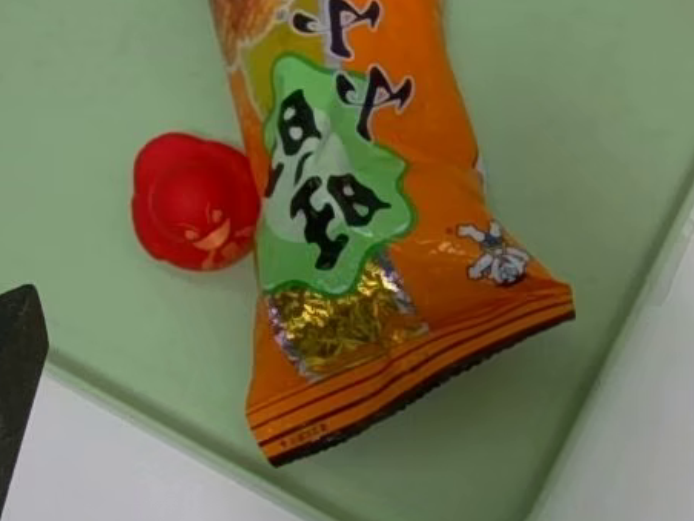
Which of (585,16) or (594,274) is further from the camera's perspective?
(585,16)

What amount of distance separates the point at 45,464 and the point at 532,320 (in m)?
0.184

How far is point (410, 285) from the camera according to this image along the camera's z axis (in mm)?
285

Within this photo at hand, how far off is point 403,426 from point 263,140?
0.332ft

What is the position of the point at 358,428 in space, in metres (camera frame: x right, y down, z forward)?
(0.003, 0.051, 0.298)

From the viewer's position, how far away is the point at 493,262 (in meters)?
0.282

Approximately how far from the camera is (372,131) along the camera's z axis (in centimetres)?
30.5

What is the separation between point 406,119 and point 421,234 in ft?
0.150

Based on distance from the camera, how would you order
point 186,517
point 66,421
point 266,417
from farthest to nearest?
point 66,421, point 186,517, point 266,417

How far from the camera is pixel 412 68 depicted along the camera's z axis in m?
0.314

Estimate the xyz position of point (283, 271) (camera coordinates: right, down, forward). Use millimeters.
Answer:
(-19, 4, 296)

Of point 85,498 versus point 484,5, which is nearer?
point 85,498

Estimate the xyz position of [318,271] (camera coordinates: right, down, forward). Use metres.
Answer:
(-0.008, 0.004, 0.290)

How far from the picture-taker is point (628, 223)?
0.328m

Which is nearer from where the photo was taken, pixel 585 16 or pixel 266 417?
pixel 266 417

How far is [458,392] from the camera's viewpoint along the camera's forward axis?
321mm

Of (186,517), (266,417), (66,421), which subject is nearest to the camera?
(266,417)

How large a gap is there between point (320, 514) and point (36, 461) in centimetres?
10.9

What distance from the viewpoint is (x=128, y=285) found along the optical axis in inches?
14.25

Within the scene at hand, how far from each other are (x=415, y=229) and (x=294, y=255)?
0.037 metres

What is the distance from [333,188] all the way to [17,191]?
6.15 inches

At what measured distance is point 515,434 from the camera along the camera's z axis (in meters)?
0.313

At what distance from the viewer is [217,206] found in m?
0.329
